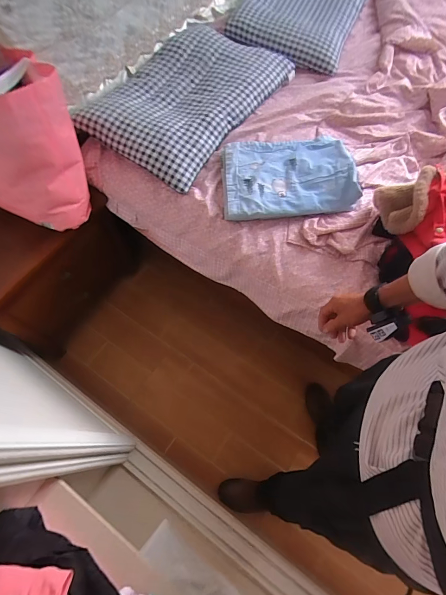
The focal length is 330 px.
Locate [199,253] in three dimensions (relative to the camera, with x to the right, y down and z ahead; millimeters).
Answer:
(-71, -131, 969)

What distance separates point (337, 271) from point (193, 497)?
83.5cm

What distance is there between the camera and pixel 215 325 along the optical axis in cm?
135.3

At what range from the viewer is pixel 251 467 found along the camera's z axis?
3.814 ft

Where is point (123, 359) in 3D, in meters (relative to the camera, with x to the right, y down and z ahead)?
(-0.388, 0.243, 1.279)

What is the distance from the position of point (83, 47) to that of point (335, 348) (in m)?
1.022

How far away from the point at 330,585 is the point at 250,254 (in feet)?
3.282

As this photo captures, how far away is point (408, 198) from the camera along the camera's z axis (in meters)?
0.788

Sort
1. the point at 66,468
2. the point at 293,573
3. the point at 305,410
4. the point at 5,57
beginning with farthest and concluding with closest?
the point at 305,410
the point at 293,573
the point at 5,57
the point at 66,468

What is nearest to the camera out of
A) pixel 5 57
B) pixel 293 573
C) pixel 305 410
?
pixel 5 57

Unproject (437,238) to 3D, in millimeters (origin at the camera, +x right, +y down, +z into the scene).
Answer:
(472, -130, 721)

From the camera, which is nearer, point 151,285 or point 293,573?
point 293,573

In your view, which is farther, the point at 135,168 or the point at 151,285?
the point at 151,285

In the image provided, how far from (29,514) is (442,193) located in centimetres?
104.5

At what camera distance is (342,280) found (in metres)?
0.838

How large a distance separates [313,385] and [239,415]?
301mm

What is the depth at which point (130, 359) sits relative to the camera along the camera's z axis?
128.2 centimetres

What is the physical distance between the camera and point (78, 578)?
20.05 inches

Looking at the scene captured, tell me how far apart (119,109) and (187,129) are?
7.52 inches

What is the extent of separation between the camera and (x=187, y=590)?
3.083 feet

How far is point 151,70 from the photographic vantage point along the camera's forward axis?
0.968 metres

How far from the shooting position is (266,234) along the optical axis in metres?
0.894

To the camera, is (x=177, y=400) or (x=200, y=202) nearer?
(x=200, y=202)
